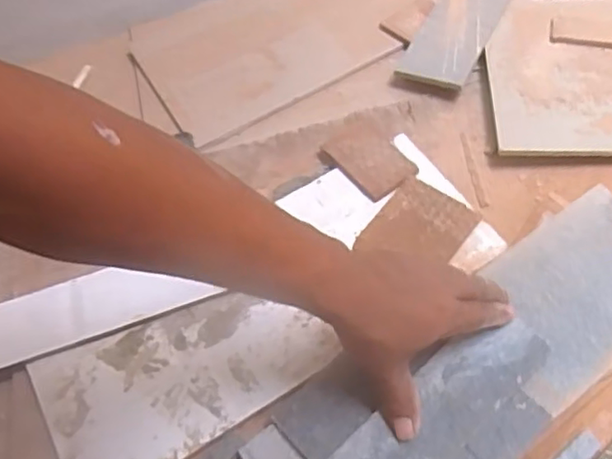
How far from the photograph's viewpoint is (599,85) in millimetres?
650

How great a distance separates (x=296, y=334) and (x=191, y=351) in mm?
88

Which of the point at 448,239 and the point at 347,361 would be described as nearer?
the point at 347,361

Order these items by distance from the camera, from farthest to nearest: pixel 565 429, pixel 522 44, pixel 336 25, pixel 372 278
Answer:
1. pixel 336 25
2. pixel 522 44
3. pixel 565 429
4. pixel 372 278

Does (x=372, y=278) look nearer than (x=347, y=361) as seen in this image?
Yes

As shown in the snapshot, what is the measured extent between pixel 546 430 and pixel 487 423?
0.159ft

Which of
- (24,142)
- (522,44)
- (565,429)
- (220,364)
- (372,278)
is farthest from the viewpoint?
(522,44)

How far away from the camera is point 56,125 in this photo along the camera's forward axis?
277 millimetres

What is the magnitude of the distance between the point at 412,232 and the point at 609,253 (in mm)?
173

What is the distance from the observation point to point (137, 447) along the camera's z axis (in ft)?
1.70

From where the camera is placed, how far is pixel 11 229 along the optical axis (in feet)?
1.00

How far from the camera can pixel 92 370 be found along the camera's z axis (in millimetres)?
558

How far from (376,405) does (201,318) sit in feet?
0.57

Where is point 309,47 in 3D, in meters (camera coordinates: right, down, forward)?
(0.005, -0.211, 0.755)

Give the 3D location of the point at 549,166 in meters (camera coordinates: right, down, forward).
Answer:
(0.241, -0.063, 0.620)

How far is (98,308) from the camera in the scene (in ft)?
1.97

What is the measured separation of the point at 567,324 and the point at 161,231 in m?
0.35

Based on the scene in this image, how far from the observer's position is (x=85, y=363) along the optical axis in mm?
563

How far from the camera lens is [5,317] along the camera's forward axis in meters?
0.59

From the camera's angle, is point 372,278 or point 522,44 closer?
point 372,278

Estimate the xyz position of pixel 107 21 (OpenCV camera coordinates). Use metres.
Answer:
(-0.232, -0.247, 0.801)

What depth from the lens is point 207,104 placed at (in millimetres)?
706

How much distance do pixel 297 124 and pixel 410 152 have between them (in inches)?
5.17
